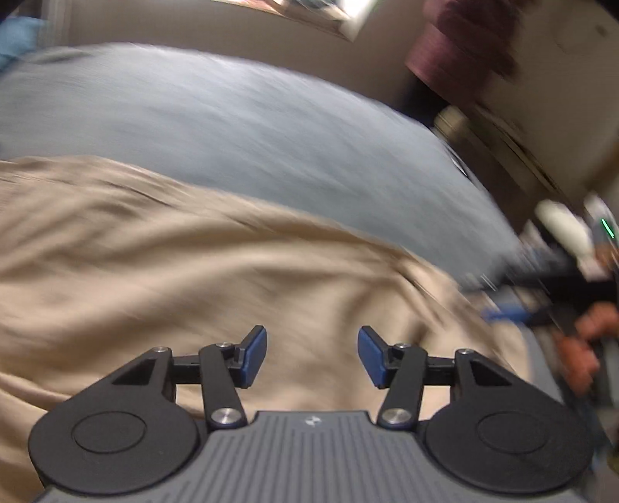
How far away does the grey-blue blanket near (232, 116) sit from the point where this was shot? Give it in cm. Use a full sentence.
The grey-blue blanket near (232, 116) sits 40.4 centimeters from the camera.
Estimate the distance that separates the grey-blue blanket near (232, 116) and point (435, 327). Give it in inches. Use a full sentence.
The distance separating the grey-blue blanket near (232, 116) and point (435, 327) is roughly 16.1 inches.
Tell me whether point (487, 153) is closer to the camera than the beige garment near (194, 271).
No
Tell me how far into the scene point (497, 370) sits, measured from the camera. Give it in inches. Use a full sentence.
Seen from the camera, point (497, 370) lies at a depth of 2.8 inches.
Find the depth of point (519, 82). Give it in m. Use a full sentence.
In camera coordinates, point (519, 82) has a depth of 1.157 meters.
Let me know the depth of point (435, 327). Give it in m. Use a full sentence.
From where the picture was taken, point (435, 327) is about 0.284 meters away.
